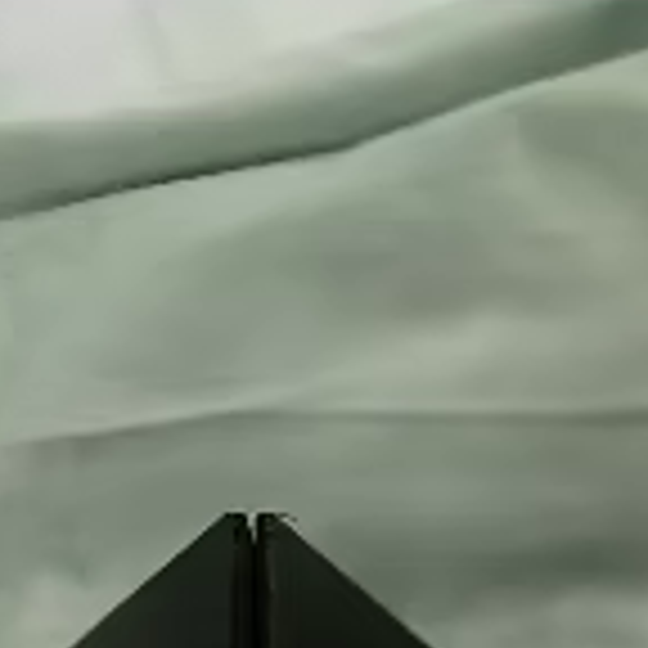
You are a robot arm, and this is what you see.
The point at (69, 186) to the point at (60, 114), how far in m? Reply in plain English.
My estimate is 0.018 m.
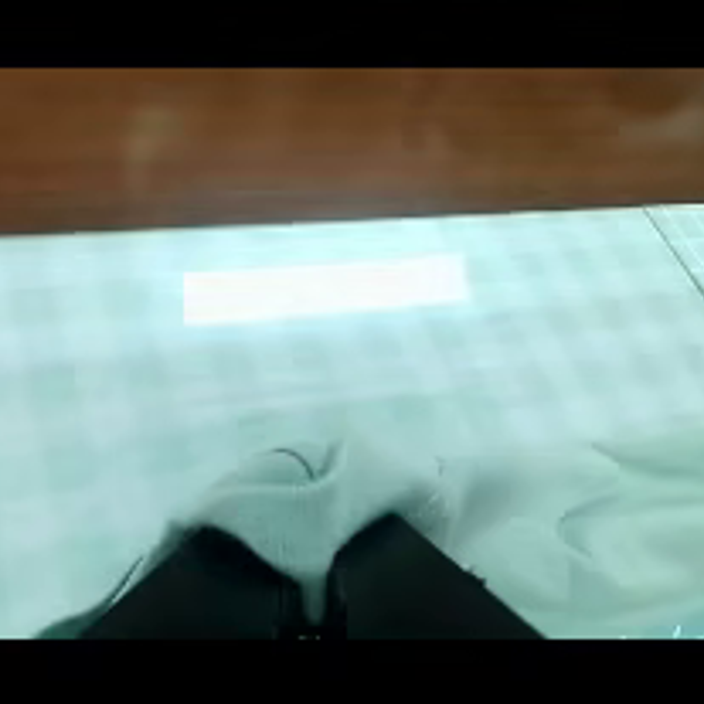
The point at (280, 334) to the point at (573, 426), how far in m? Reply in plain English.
My estimate is 0.307 m.
